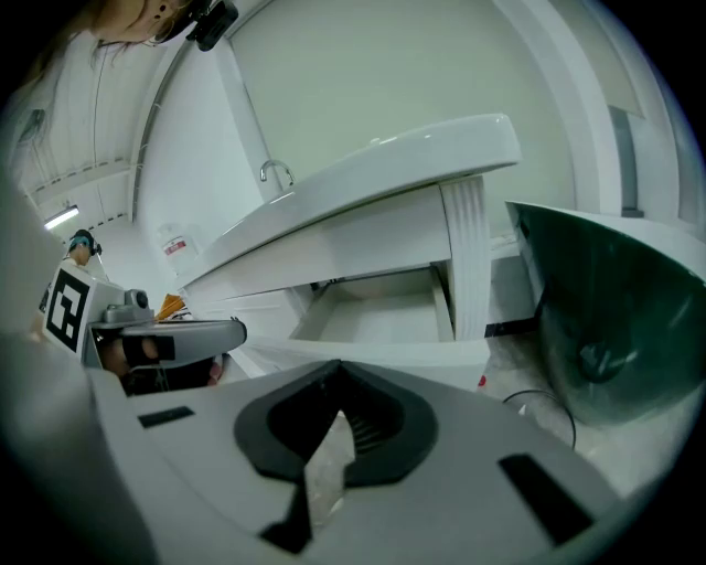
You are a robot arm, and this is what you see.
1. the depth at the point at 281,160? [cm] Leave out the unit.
76.4
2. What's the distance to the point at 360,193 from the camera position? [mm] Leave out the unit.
146
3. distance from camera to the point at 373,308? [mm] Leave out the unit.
348
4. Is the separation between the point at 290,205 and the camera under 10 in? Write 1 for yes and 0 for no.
1
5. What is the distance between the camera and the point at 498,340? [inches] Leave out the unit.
24.5
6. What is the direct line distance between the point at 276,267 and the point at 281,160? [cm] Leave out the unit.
83.2
